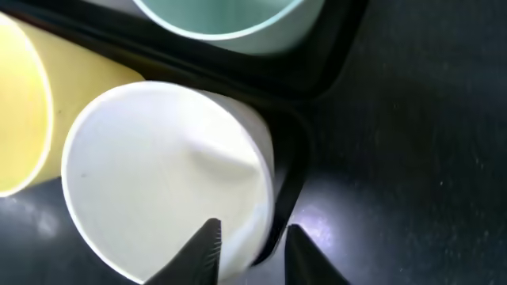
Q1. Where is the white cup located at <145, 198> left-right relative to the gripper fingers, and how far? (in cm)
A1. 4.6 centimetres to the left

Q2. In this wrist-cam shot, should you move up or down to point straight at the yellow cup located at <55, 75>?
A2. up

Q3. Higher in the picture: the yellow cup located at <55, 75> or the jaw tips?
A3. the yellow cup located at <55, 75>

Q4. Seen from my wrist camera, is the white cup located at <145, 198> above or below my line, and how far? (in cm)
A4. 0.5 centimetres up

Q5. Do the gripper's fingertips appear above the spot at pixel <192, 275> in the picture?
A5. yes

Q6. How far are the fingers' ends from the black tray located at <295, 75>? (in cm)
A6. 9.7 centimetres

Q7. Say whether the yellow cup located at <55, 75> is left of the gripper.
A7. yes

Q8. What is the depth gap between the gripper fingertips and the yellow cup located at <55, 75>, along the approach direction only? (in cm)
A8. 2.5 centimetres

